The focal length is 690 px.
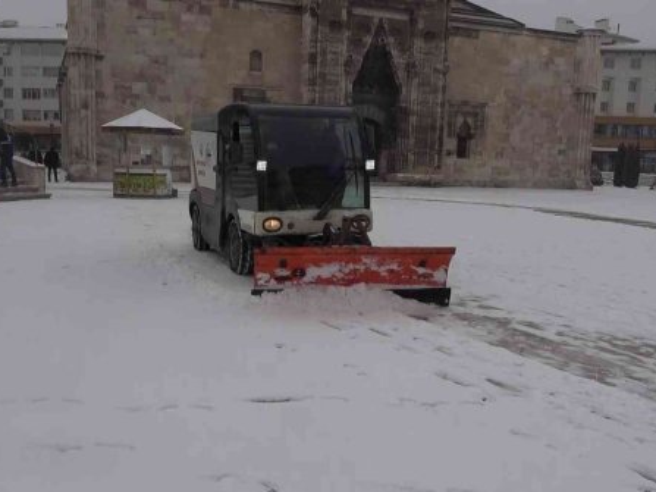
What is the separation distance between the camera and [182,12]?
95.0ft

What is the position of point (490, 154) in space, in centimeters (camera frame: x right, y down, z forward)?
(855, -478, 3610)

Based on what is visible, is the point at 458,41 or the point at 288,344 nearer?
the point at 288,344

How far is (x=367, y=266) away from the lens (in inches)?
295

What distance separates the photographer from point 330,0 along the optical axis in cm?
3073

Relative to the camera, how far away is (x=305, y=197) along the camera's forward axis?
8.61 m

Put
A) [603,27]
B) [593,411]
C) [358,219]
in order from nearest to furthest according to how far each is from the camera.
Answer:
[593,411]
[358,219]
[603,27]

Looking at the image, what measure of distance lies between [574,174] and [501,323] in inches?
1309

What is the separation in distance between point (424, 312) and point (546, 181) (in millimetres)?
32207

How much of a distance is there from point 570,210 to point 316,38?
562 inches

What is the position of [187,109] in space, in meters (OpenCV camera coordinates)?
(-6.06, -5.87, 29.60)

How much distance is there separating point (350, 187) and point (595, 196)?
90.7 feet

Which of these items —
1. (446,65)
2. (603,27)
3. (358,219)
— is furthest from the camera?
(603,27)

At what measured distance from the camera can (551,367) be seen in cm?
571

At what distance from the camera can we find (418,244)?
12433mm

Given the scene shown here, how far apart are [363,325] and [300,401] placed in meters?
2.20

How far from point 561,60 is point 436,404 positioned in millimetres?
36287

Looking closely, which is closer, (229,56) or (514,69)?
(229,56)

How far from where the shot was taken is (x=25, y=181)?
68.2 ft

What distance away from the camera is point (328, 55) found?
102 ft

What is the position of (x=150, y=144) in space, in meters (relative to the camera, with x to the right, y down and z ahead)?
(-7.59, -4.32, 29.41)

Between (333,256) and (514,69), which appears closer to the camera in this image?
(333,256)

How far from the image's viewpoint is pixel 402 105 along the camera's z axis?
33.6 meters
